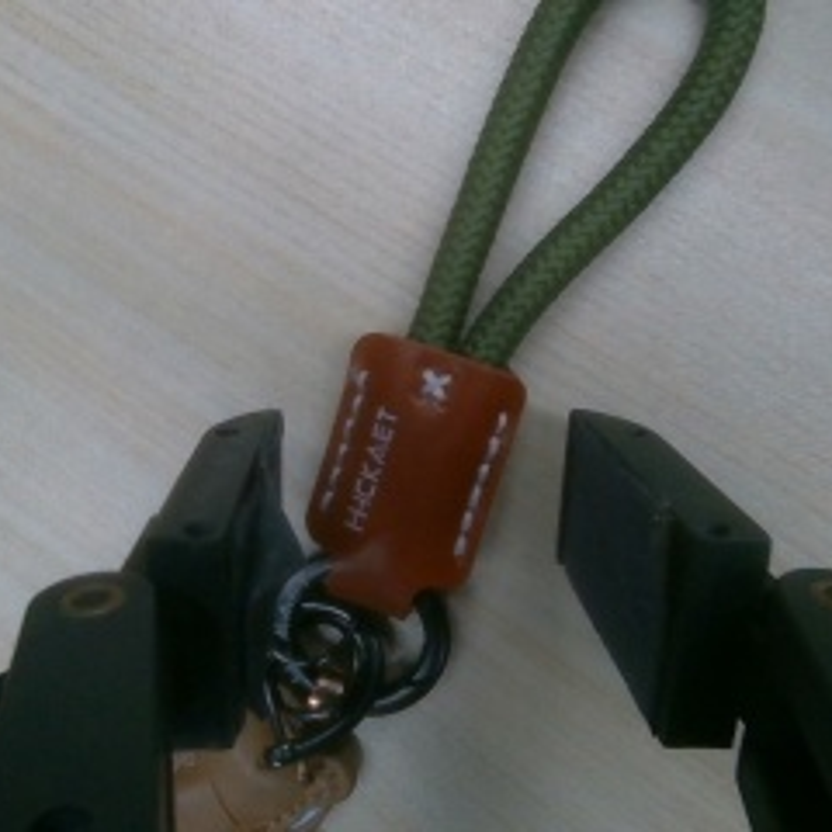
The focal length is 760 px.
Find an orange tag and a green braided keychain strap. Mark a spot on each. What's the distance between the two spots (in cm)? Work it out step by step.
Orange tag: at (431, 407), depth ≈ 10.5 cm
Green braided keychain strap: at (670, 140), depth ≈ 10.3 cm
Offset in the image plane ≈ 4.9 cm
Depth offset = 10.5 - 10.3 = 0.2 cm
Distance = sqrt(offset in the image plane^2 + depth offset^2) = sqrt(4.9^2 + 0.2^2) = 4.9 cm
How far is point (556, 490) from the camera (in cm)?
11.5
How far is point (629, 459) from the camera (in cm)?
8.0
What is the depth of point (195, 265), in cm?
12.1
